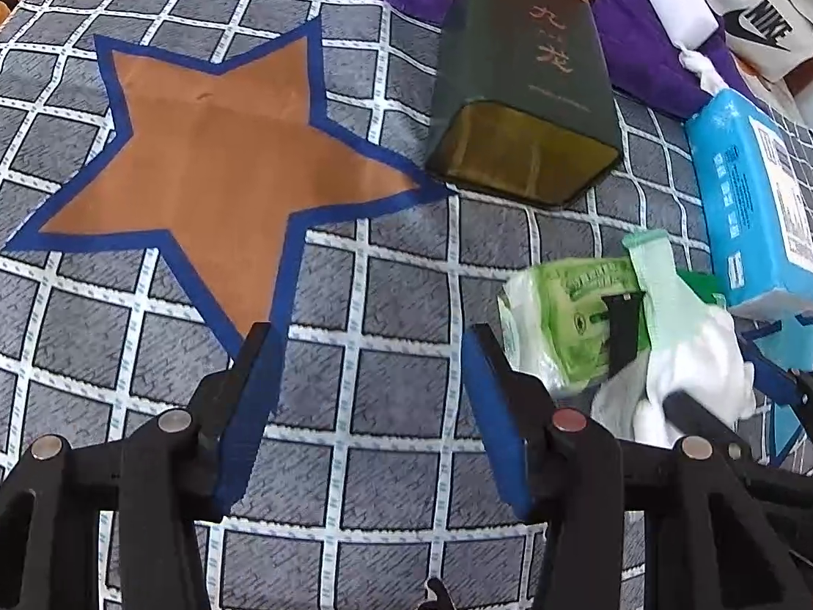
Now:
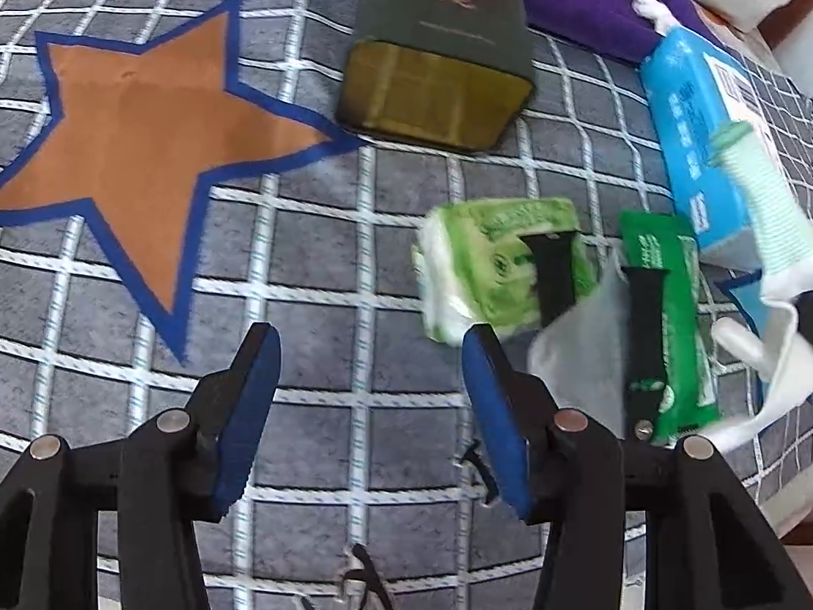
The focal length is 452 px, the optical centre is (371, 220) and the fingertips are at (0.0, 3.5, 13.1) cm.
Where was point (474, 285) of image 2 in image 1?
[557, 342]
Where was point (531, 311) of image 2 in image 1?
[602, 366]
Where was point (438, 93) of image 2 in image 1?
[518, 146]
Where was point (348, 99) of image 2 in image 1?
[441, 148]
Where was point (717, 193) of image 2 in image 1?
[754, 253]
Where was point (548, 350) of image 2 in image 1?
[608, 400]
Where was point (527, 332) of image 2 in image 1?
[596, 384]
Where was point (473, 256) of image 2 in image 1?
[558, 315]
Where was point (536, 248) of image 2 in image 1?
[613, 309]
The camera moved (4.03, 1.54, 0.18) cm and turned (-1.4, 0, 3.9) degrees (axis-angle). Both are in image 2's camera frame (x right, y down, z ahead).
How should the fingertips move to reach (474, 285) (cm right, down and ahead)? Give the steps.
Same point in image 1: (557, 342)
Lens distortion: too large to triangulate
Depth ≈ 16.8 cm
Right of the camera = (x − centre x) × depth / focal length = (474 − 371) × 16.8 / 452 = 3.8 cm
Down from the camera = (y − centre y) × depth / focal length = (285 − 220) × 16.8 / 452 = 2.4 cm
Offset = (right, down, depth) − fingertips = (3.8, 2.4, 16.8) − (0.0, 3.5, 13.1) = (3.8, -1.1, 3.7) cm
Would the fingertips close on that exact spot? no
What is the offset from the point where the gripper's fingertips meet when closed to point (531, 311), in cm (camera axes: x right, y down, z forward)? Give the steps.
Same point in image 1: (602, 366)
Lens distortion: too large to triangulate
Depth ≈ 16.9 cm
Right of the camera ≈ 6.4 cm
Down from the camera ≈ 3.6 cm
Offset = (right, down, depth) − fingertips = (6.4, 3.6, 16.9) − (0.0, 3.5, 13.1) = (6.4, 0.1, 3.8) cm
Would the fingertips close on that exact spot? no
